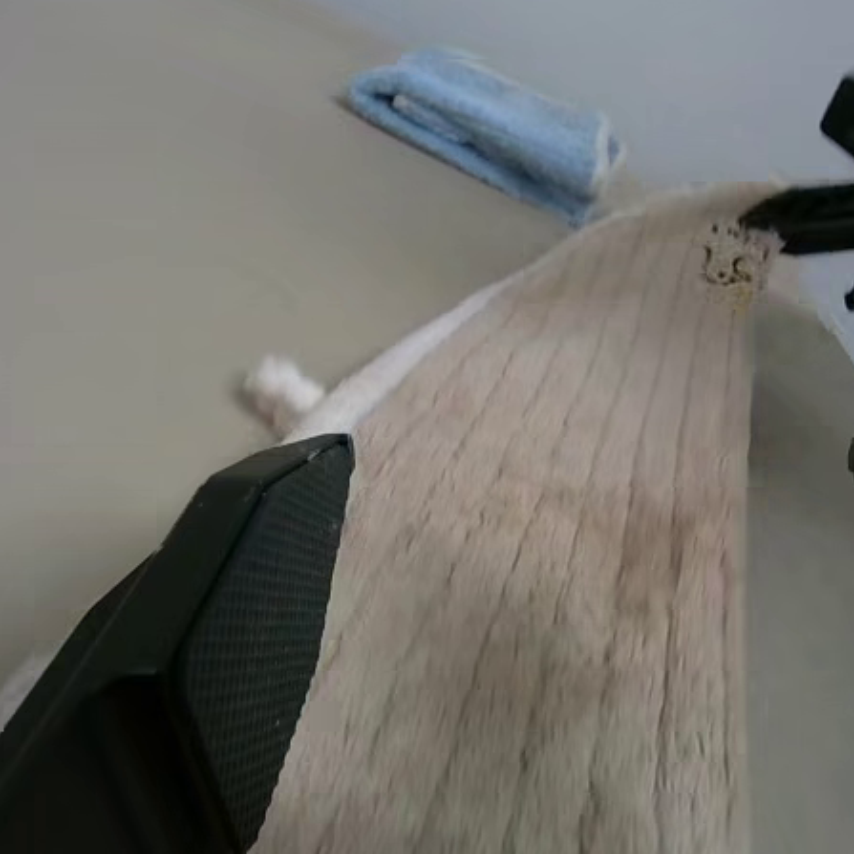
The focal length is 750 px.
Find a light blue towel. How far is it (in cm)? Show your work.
Pixel: (537, 148)
Opposite edges: (379, 69), (608, 179)
Size in the image = √((608 - 379)² + (179 - 69)²) = 254 px
True size ≈ 15.8 cm
Depth = focal length · true size / size in the image = 750 · 15.8 / 254 = 46.7 cm
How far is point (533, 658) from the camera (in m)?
0.163
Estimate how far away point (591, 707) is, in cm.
15.9
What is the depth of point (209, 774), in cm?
6.2
